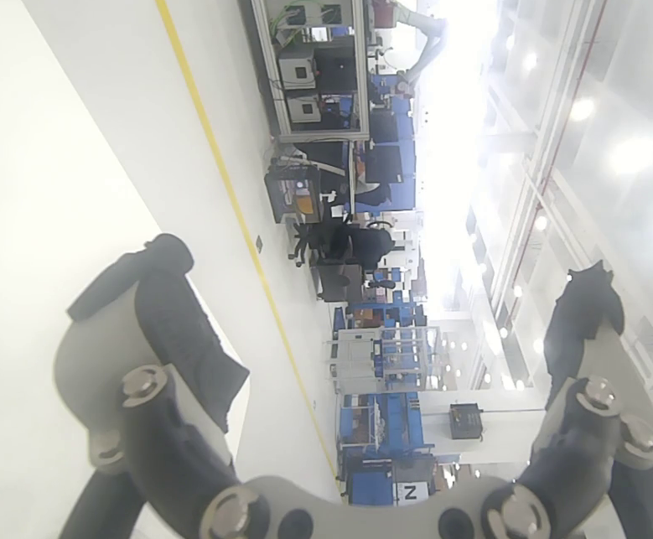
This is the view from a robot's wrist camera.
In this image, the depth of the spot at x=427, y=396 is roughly 694 cm.
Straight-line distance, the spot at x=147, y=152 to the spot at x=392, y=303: 550 cm.
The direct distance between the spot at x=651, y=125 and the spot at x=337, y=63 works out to 437 cm.
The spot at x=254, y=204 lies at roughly 301 cm from the camera.
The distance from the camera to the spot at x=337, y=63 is 331 cm.
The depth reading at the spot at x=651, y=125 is 432 cm.
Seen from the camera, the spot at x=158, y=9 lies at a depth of 189 cm.
